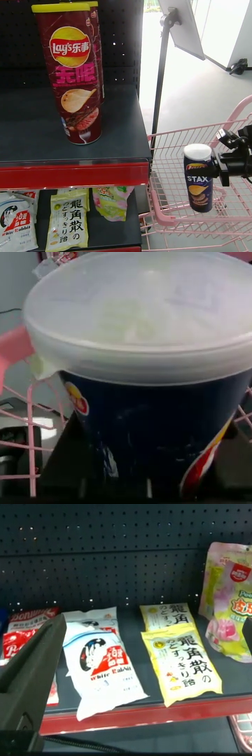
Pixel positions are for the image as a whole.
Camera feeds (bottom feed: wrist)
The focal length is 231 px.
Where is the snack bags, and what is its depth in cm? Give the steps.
Location: (181, 655)
Edge pixels: (155, 671), (207, 654)
Apparent size = √((207 − 155)² + (671 − 654)²) = 55 px
True size ≈ 10.6 cm
Distance = focal length × true size ÷ apparent size = 231 × 10.6 ÷ 55 = 44.5 cm
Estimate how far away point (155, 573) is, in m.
0.492
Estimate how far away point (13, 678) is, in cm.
8.6
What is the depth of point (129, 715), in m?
0.386
